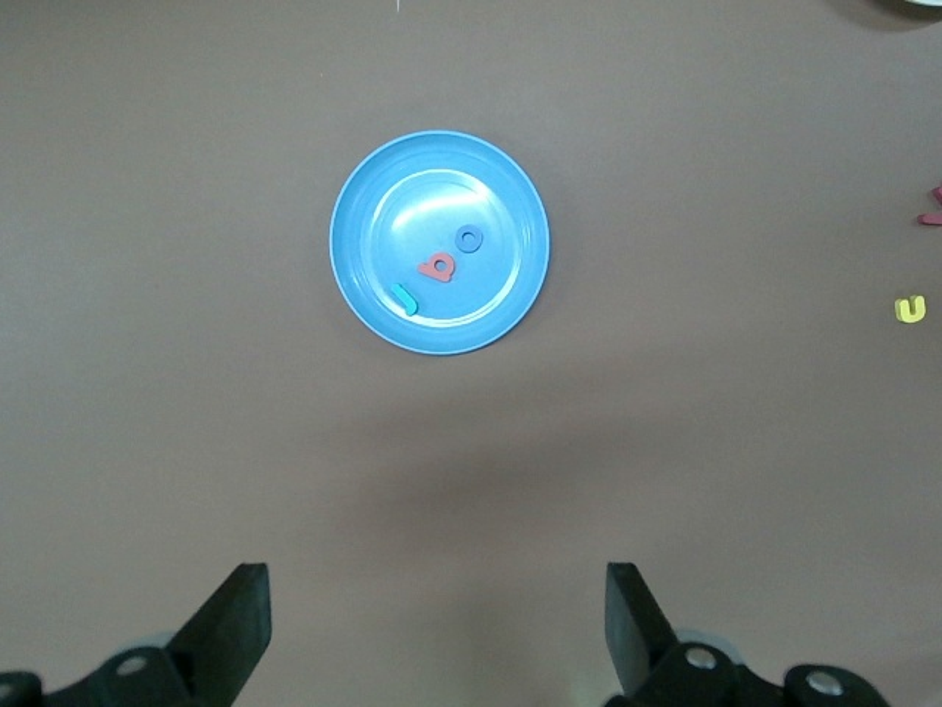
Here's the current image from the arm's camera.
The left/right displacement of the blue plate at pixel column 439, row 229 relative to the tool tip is 24 millimeters to the left.
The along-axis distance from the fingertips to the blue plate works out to 377 millimeters.
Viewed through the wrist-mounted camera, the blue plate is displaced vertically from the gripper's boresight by 150 millimeters up.
